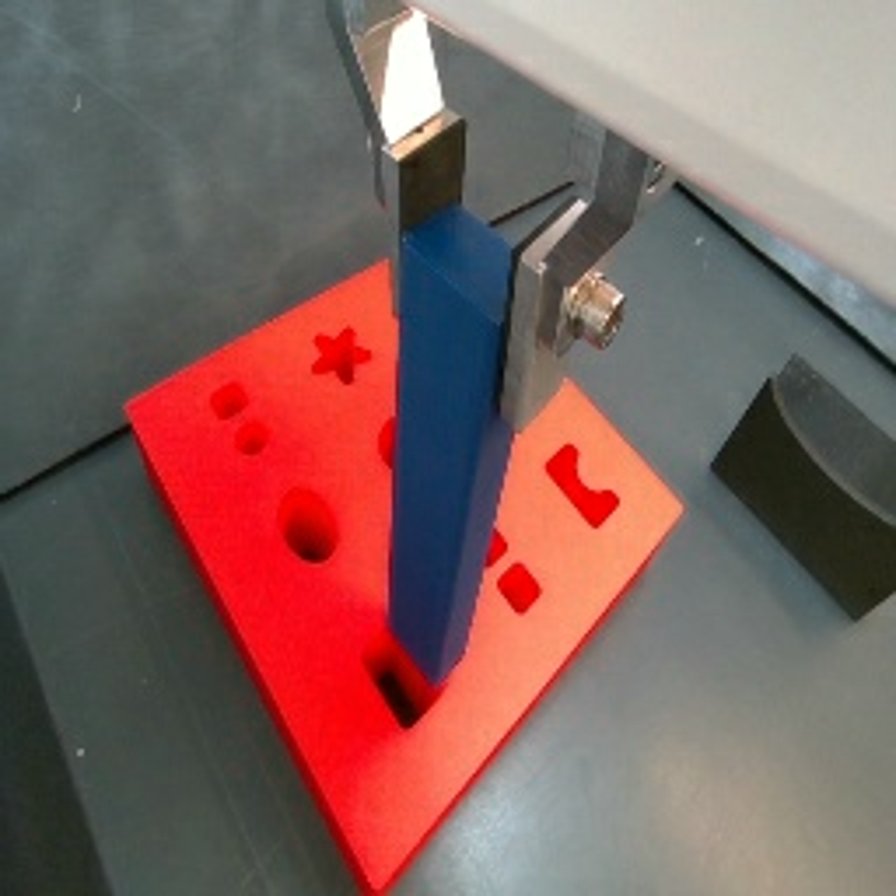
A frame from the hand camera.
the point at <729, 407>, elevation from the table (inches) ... 0
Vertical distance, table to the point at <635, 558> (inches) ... 2
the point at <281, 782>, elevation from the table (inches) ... 0
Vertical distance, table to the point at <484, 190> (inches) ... 1
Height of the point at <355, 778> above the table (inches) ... 2
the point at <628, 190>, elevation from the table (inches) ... 9
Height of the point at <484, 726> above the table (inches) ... 2
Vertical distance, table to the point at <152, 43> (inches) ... 5
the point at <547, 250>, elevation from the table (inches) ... 9
